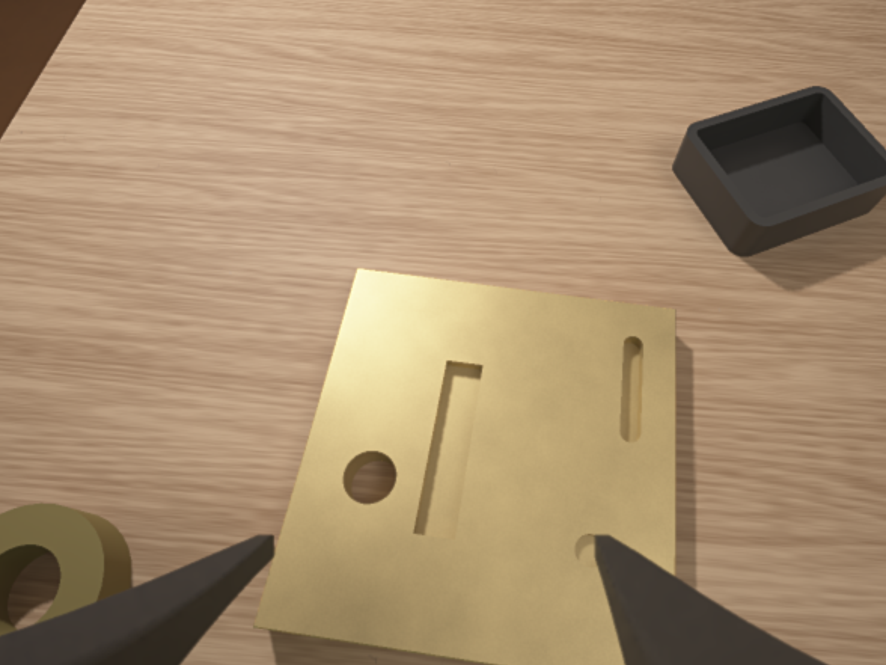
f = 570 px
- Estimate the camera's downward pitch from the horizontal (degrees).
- 63 degrees.
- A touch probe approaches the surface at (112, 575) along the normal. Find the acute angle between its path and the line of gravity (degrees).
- 90 degrees.
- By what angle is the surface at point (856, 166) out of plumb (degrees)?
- 1 degree.
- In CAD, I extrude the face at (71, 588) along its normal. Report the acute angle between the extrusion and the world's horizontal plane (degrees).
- 90 degrees.
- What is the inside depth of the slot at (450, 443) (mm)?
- 6 millimetres.
